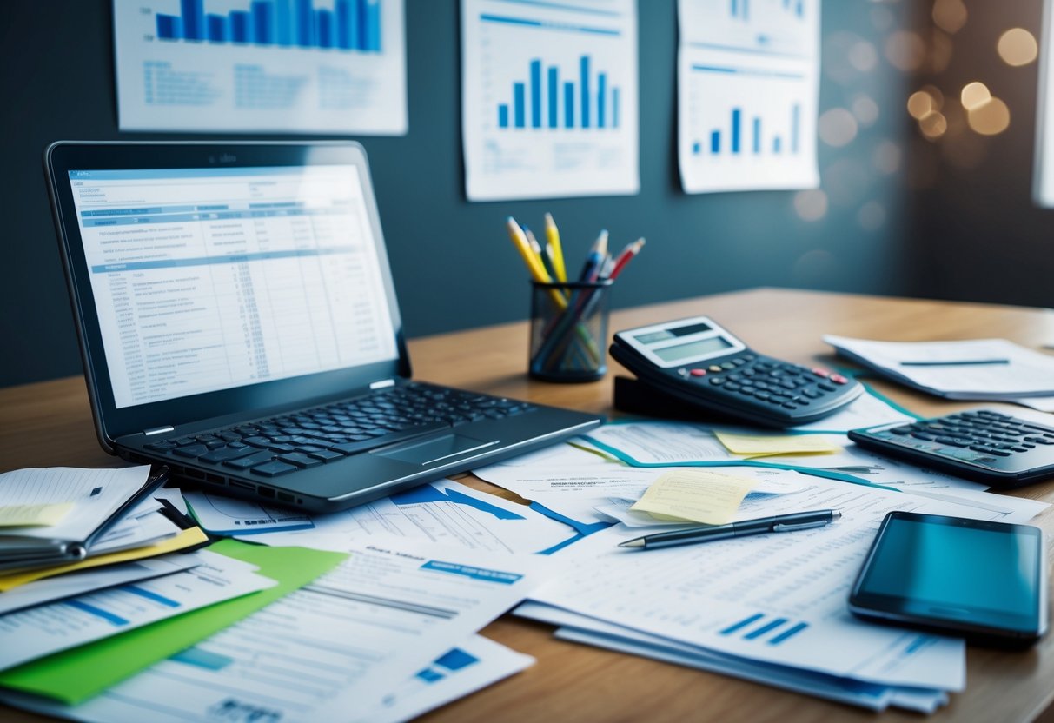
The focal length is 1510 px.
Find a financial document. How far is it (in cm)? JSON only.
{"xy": [767, 593], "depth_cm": 72.2}
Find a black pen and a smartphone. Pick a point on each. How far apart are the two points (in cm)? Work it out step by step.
Black pen: at (735, 529), depth ≈ 79.0 cm
Smartphone: at (955, 578), depth ≈ 72.0 cm
Offset across the image ≈ 9.6 cm
Depth offset = 79.0 - 72.0 = 7.0 cm
Total distance = √(offset across the image² + depth offset²) = √(9.6² + 7.0²) = 11.9 cm
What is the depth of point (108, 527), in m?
0.75
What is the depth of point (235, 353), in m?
0.98
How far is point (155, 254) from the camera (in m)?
0.95
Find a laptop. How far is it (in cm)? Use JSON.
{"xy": [260, 327], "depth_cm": 100.0}
